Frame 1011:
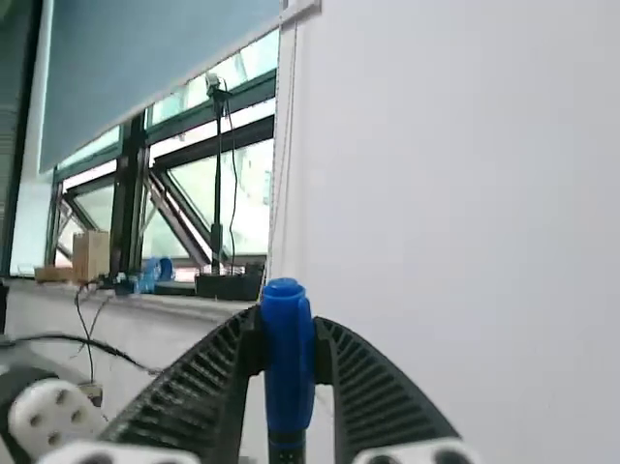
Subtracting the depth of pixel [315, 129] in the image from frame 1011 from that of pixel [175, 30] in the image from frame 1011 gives 22.5 centimeters.
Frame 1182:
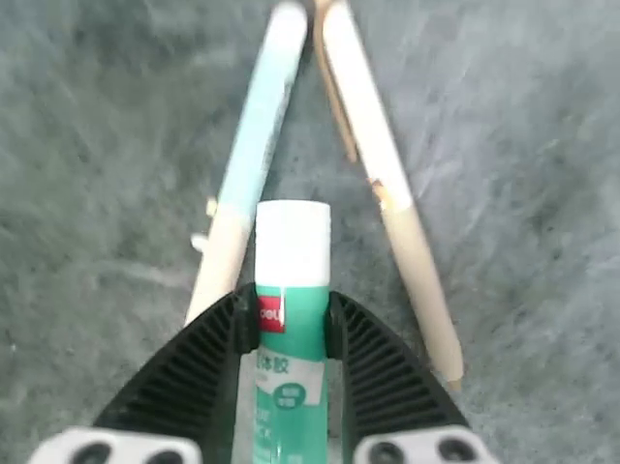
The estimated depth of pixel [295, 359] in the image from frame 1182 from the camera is 11.9 centimeters.
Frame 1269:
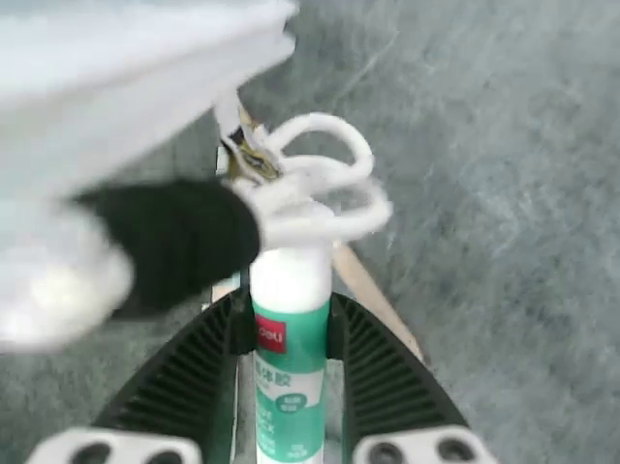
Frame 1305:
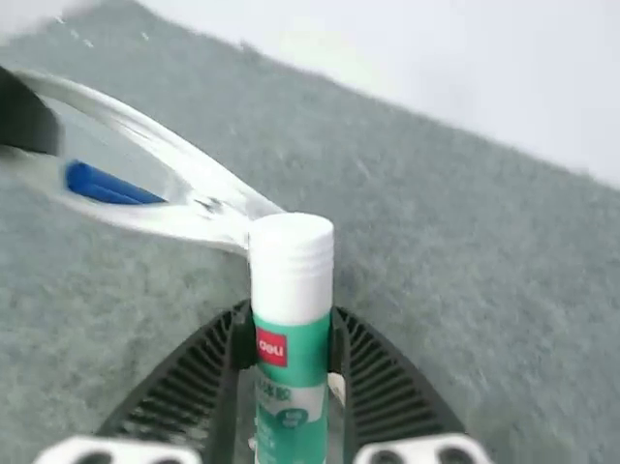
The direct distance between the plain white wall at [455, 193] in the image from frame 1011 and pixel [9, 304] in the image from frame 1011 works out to 206.1 centimeters.
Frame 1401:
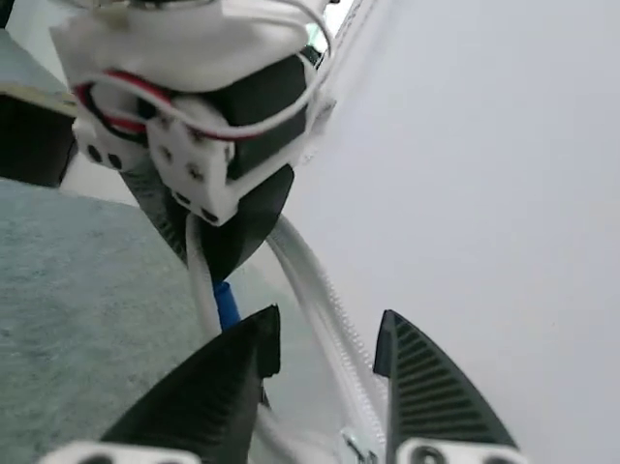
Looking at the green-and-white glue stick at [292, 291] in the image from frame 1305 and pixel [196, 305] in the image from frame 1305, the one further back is pixel [196, 305] in the image from frame 1305.
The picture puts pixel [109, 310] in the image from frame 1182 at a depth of 14.6 centimeters.
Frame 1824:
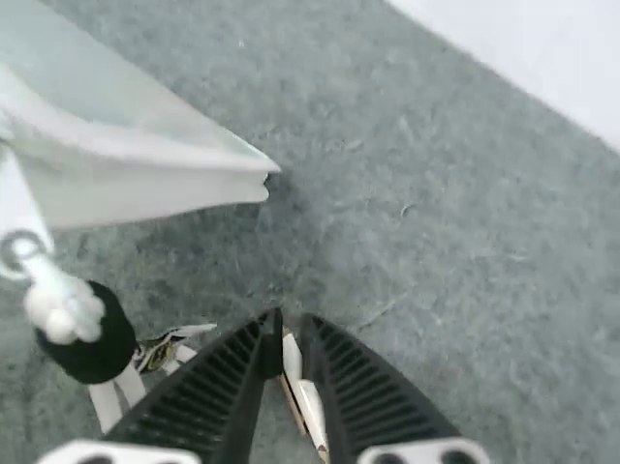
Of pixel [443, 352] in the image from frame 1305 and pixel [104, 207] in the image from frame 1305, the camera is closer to pixel [104, 207] in the image from frame 1305.
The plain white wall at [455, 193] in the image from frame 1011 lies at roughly 54.3 centimeters from the camera.
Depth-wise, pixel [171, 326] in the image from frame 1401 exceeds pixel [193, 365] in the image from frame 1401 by 32.0 centimeters.
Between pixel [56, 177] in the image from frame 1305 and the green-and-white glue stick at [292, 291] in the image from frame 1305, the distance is 12.3 centimeters.
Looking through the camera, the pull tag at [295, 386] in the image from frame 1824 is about 21.6 centimeters away.
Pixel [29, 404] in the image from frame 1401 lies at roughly 26.9 centimeters from the camera.
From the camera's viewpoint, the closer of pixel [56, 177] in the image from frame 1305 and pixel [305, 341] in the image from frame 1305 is pixel [305, 341] in the image from frame 1305.
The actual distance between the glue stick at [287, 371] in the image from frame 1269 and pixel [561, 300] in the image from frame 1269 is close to 15.0 centimeters.
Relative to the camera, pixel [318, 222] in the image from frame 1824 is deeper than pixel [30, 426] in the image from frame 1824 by 8.8 centimeters.
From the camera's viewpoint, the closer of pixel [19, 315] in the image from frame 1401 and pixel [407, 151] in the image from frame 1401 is pixel [19, 315] in the image from frame 1401.
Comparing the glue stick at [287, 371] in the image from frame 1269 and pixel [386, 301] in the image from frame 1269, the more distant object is pixel [386, 301] in the image from frame 1269.
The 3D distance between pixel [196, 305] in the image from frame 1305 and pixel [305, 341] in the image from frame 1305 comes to 23.9 centimeters.
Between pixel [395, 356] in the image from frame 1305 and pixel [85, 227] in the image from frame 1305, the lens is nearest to pixel [395, 356] in the image from frame 1305.
